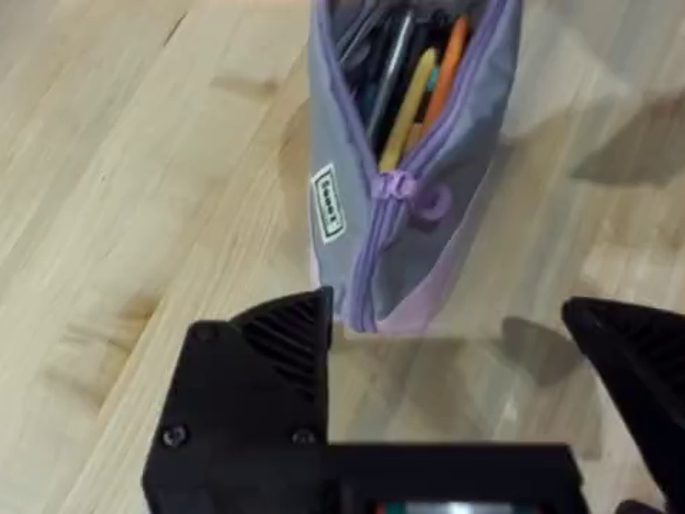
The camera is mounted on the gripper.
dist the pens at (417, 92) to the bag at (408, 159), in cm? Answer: The distance from the pens at (417, 92) to the bag at (408, 159) is 10 centimetres.
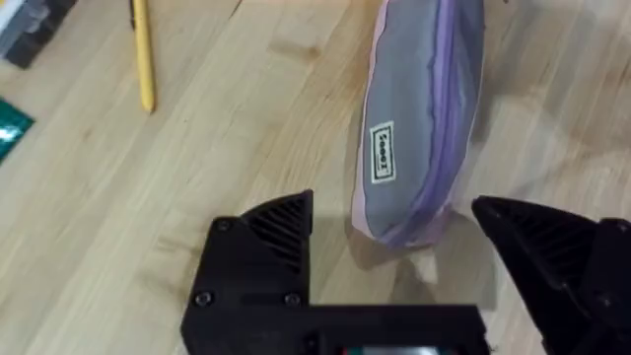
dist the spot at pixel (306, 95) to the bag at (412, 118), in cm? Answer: The distance from the spot at pixel (306, 95) to the bag at (412, 118) is 13 centimetres.
